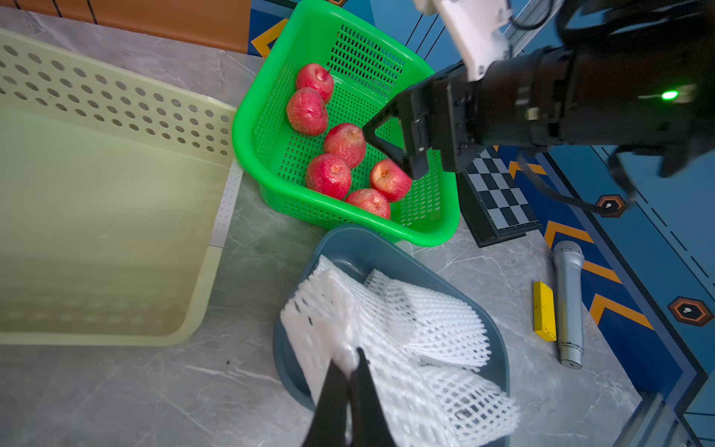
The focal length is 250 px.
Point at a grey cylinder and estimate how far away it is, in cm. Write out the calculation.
Pixel: (567, 250)
Edge pixels: (568, 240), (568, 367)
Span in the image = 367 − 240 = 127 px
Real span ≈ 22.4 cm
Depth = focal length × real span / span in the image = 250 × 22.4 / 127 = 44.1 cm
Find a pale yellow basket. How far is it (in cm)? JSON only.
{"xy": [120, 171], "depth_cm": 26.1}
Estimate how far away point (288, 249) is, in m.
0.300
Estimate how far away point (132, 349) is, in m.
0.207
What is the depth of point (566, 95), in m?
0.152
